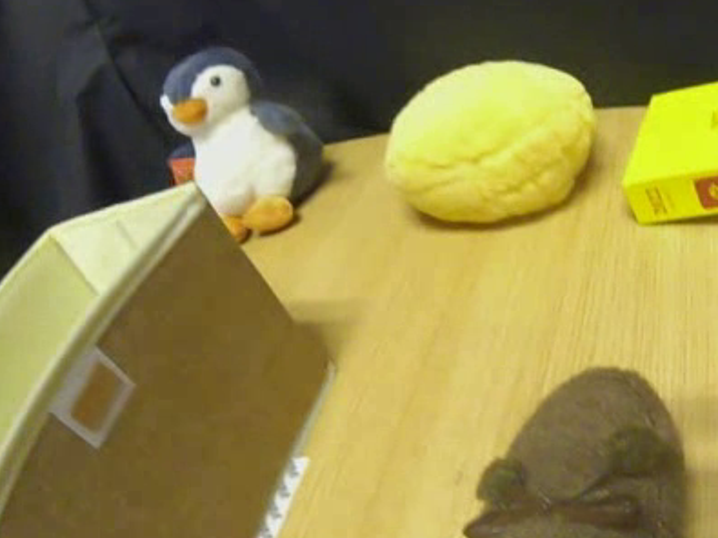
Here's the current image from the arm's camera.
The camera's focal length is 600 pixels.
24 cm — is point (717, 8) closer than that to the camera? Answer yes or no.
=> No
depth of the storage box at (126, 486)
Use centimetres. Round it. Use a full sentence.
=> Measured from the camera, the storage box at (126, 486) is 26 cm away.
nearer the camera? point (311, 155) or point (575, 517)
Use a full sentence.
=> When point (311, 155) and point (575, 517) are compared by distance to the camera, the closer is point (575, 517).
Checking: how far is point (677, 291) from my camera right now (centimetres)? Round it. Tell me briefly.
=> Along the camera's viewing axis, point (677, 291) is 34 cm out.
